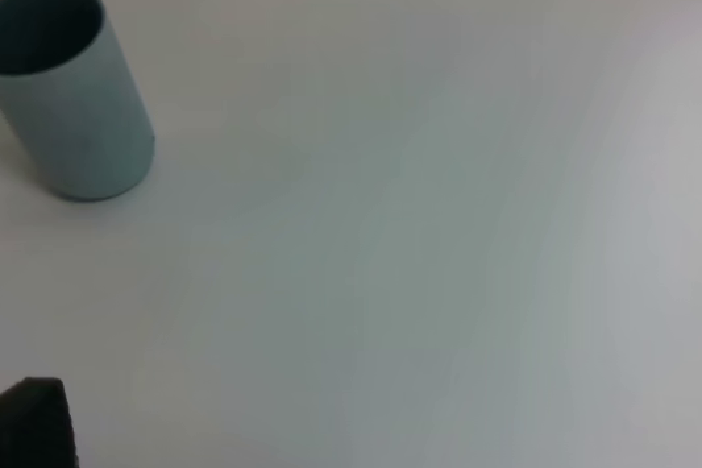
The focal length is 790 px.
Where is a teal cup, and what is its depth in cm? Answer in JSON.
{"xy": [62, 91], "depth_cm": 37.7}
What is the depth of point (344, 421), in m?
0.359
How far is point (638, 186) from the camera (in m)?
0.433
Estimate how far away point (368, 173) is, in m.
0.446
